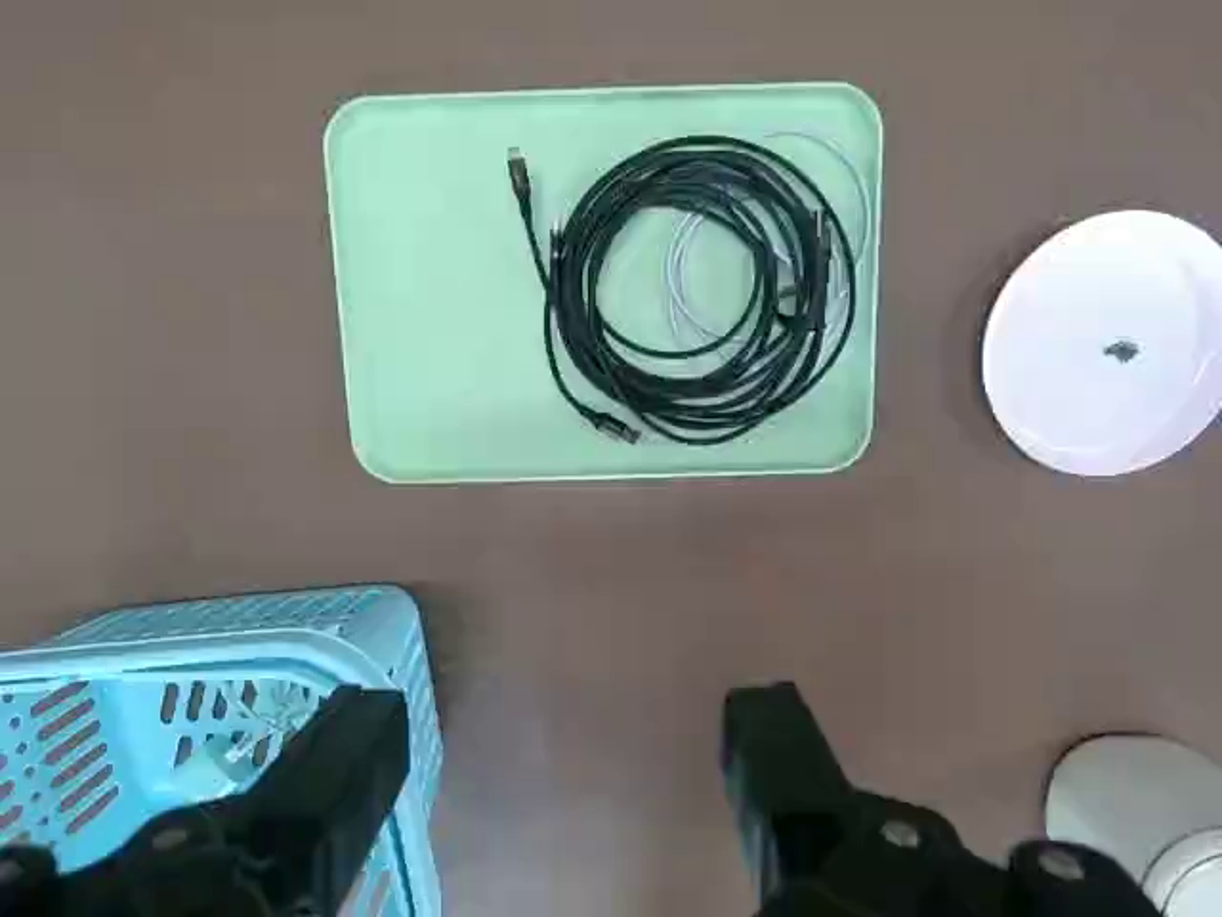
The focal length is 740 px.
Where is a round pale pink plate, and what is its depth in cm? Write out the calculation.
Pixel: (1104, 325)
Opposite edges: (1102, 214), (1102, 474)
Span in the image = 474 - 214 = 260 px
Physical span ≈ 18.3 cm
Depth = focal length × physical span / span in the image = 740 × 18.3 / 260 = 52.1 cm
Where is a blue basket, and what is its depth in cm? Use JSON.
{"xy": [155, 707], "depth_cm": 59.4}
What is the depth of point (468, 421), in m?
0.544
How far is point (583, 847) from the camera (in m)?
0.614
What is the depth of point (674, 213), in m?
0.513
